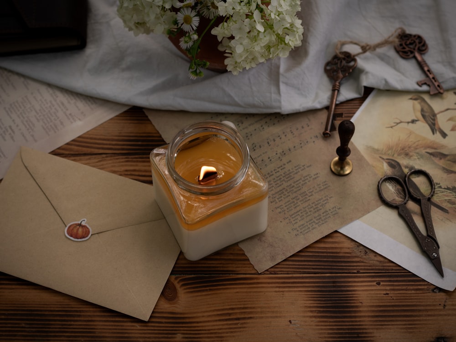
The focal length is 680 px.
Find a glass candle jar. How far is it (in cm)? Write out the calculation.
Pixel: (209, 188)
Edge pixels: (193, 124), (225, 246)
Span in pixels = √((225 − 193)² + (246 − 124)²) = 126 px
True span ≈ 10.0 cm
Distance = focal length × true span ÷ span in pixels = 680 × 10.0 ÷ 126 = 54.0 cm
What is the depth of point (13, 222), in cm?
56.8
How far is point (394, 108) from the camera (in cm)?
62.9
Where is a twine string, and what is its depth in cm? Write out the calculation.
Pixel: (371, 46)
Edge pixels: (335, 51), (405, 32)
Span in pixels = √((405 − 335)² + (51 − 32)²) = 73 px
True span ≈ 6.9 cm
Distance = focal length × true span ÷ span in pixels = 680 × 6.9 ÷ 73 = 64.3 cm
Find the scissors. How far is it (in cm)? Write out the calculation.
Pixel: (407, 215)
Edge pixels: (396, 176), (443, 276)
Span in pixels = √((443 − 396)² + (276 − 176)²) = 110 px
True span ≈ 9.4 cm
Distance = focal length × true span ÷ span in pixels = 680 × 9.4 ÷ 110 = 58.1 cm
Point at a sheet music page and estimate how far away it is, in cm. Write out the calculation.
Pixel: (292, 179)
Edge pixels: (147, 110), (351, 221)
Span in pixels = √((351 − 147)² + (221 − 110)²) = 232 px
True span ≈ 20.5 cm
Distance = focal length × true span ÷ span in pixels = 680 × 20.5 ÷ 232 = 60.1 cm
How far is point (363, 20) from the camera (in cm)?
66.2
